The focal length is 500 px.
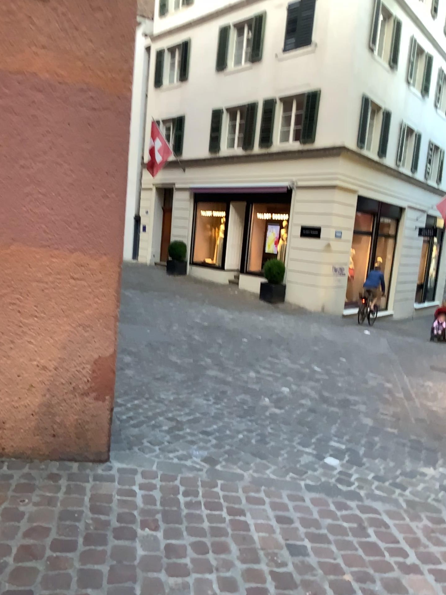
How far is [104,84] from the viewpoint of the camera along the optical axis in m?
2.32

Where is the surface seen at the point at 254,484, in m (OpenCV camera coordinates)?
(0.16, 0.95, 2.53)

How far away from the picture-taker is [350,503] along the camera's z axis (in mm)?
2473

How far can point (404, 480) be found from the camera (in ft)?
9.27

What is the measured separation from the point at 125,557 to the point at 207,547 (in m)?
0.33

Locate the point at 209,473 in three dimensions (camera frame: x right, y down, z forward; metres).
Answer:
(-0.07, 0.91, 2.59)

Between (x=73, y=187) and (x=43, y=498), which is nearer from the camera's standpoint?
(x=43, y=498)

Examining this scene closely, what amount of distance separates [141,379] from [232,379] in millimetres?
912

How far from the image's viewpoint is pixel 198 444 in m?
2.95

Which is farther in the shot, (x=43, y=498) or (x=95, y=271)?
(x=95, y=271)

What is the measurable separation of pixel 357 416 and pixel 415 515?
1.57 metres

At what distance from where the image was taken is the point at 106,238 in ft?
7.96

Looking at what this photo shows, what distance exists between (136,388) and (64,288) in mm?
1777

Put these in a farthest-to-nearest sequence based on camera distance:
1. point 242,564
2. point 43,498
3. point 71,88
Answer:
point 71,88 > point 43,498 > point 242,564

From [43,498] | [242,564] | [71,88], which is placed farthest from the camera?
[71,88]

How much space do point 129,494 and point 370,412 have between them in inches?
101

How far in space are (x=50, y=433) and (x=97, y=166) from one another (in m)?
1.34

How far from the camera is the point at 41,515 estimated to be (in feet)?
6.66

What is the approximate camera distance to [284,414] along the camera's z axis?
12.4ft

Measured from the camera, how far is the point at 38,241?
2.35 m

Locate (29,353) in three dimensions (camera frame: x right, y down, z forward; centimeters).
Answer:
(-94, 27, 242)

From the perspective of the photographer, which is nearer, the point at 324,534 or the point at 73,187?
the point at 324,534

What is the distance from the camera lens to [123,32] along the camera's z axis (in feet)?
7.52
